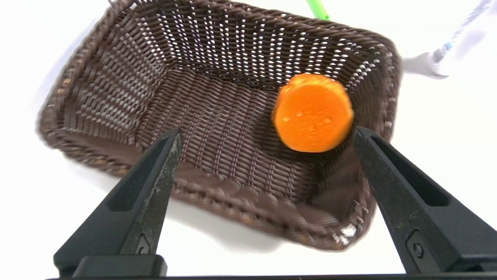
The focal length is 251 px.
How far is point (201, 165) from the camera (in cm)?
29.5
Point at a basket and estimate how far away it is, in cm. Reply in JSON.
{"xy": [218, 58], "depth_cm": 31.7}
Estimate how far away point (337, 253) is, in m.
0.268
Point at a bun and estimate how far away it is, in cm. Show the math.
Pixel: (312, 112)
Opposite edges: (274, 110), (354, 116)
Span in the image = √((354 − 274)² + (116 − 110)²) = 80 px
True span ≈ 7.8 cm
Depth = focal length × true span / span in the image = 251 × 7.8 / 80 = 24.5 cm
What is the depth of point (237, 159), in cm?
29.7
